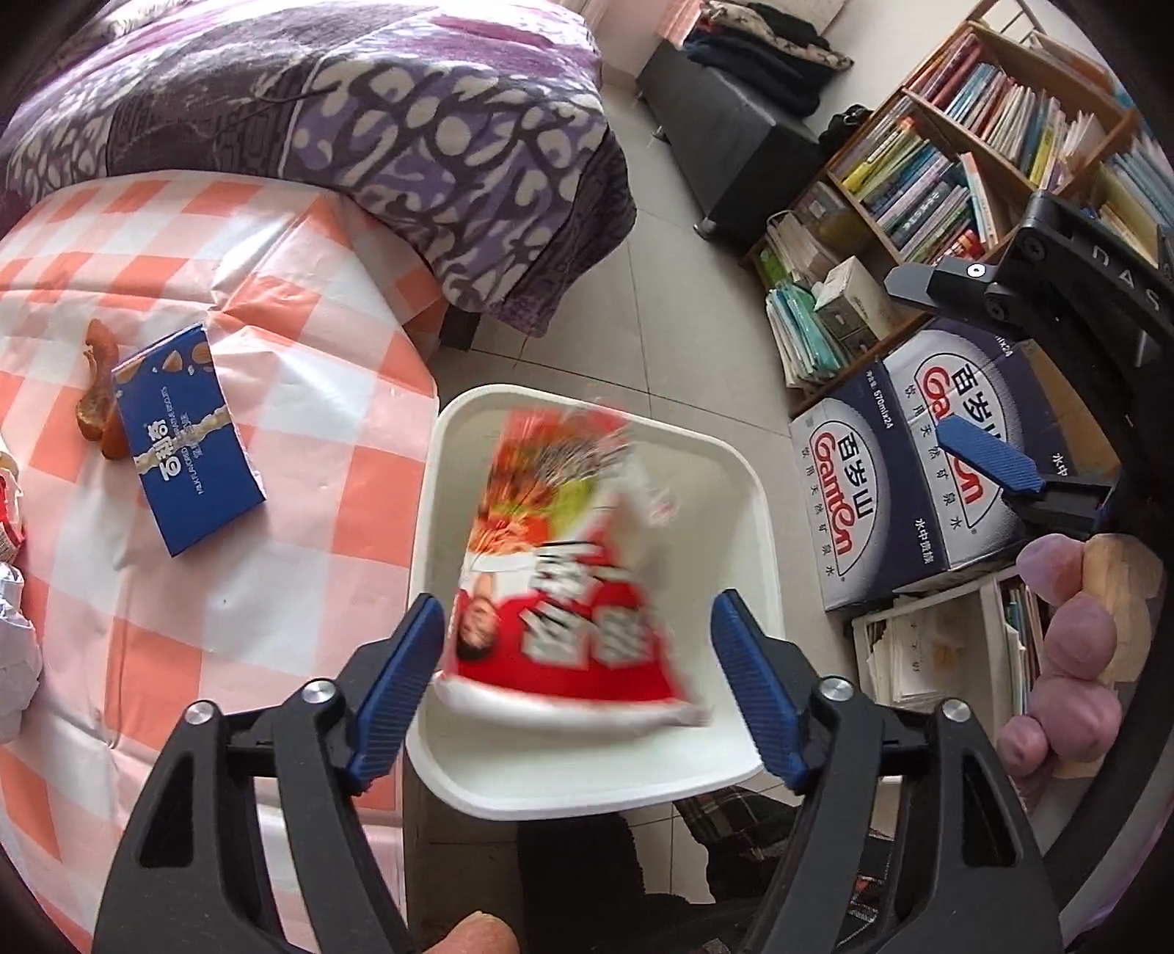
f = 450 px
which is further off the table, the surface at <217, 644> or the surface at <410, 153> the surface at <410, 153>
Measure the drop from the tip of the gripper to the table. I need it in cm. 8.1 cm
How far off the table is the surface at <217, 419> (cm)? 2.6 cm
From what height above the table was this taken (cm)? 20.3 cm
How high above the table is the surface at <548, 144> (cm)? 5.7 cm
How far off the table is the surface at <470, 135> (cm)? 4.9 cm
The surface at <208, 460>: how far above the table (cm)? 2.1 cm
